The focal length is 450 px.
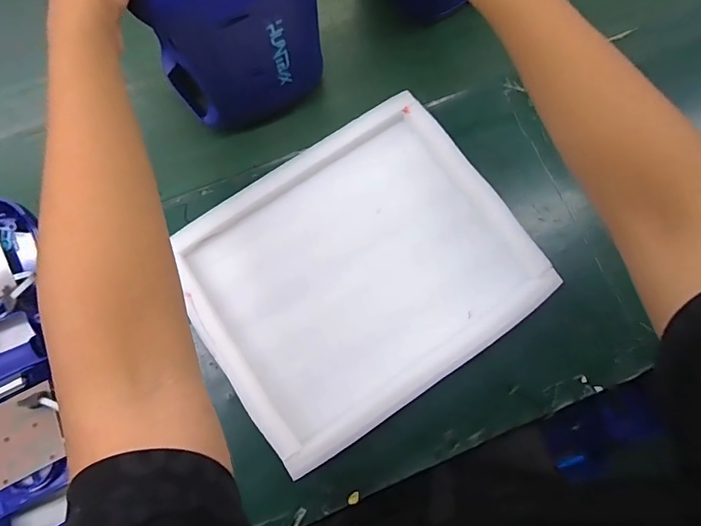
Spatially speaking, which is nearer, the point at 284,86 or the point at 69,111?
the point at 69,111

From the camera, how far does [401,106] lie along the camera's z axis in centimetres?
53.6

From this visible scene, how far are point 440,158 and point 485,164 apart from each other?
0.093 meters

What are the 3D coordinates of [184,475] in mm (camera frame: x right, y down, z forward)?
(-87, 112, 233)

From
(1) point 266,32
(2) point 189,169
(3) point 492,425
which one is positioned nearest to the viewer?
(1) point 266,32

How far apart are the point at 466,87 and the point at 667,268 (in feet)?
1.192

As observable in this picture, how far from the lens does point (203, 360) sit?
49.7 centimetres

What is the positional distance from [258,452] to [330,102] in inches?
17.62

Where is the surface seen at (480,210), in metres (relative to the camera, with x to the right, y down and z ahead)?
(0.150, -0.061, 0.519)

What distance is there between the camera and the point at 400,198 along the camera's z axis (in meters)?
0.536

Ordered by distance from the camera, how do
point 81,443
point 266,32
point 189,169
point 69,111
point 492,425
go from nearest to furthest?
point 81,443 < point 69,111 < point 266,32 < point 492,425 < point 189,169

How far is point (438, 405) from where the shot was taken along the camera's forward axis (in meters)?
0.502

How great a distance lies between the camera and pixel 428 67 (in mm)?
598

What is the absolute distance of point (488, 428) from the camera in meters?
0.501

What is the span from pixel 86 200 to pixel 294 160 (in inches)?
11.19

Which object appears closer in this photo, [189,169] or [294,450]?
[294,450]

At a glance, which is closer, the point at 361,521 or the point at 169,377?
the point at 169,377

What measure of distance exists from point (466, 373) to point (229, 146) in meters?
0.408

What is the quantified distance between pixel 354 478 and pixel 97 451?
1.039ft

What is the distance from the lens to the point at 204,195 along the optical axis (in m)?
0.548

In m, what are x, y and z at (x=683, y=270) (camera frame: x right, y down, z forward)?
(0.231, 0.005, 0.313)

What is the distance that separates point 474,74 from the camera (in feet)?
1.913

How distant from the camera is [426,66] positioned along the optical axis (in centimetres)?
59.9
